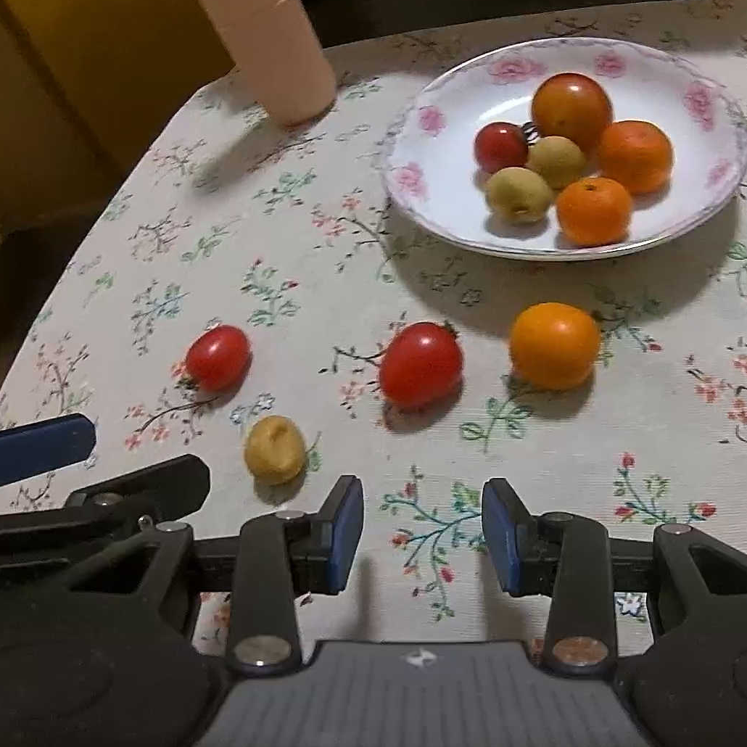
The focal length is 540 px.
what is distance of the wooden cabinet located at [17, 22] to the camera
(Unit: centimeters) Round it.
Looks like 43 centimeters.

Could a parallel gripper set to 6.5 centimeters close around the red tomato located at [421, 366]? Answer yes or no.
yes

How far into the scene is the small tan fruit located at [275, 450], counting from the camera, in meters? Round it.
Estimated at 0.21 meters.

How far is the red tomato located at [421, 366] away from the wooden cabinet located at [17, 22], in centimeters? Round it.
I get 71 centimeters.

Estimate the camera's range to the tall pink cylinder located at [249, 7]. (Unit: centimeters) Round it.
Looks like 28 centimeters.

